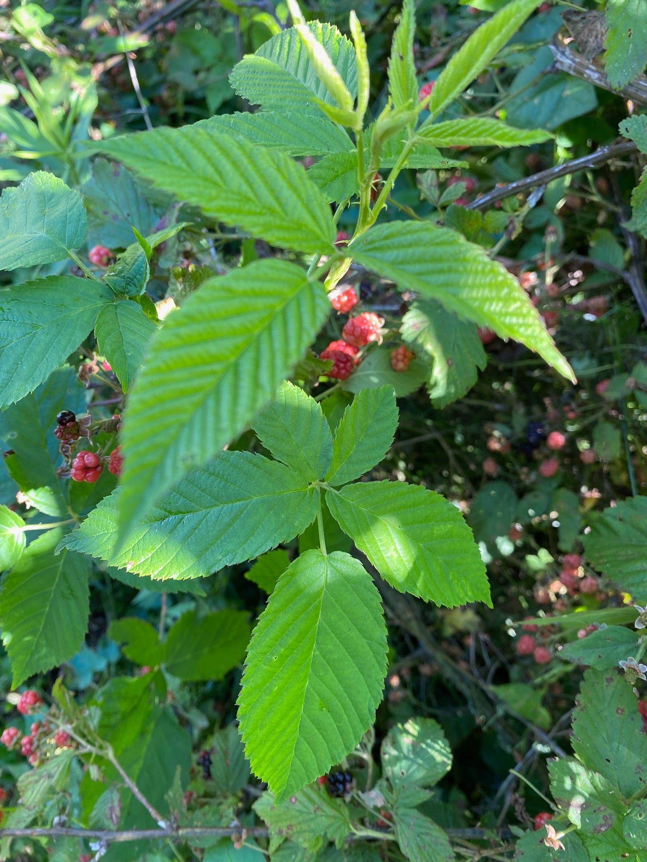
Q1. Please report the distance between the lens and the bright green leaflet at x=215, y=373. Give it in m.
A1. 0.200m.

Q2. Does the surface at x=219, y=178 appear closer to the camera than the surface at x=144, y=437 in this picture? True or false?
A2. False.

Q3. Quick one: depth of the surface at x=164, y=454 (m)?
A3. 0.184m.

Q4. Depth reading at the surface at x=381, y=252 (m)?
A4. 0.240m.

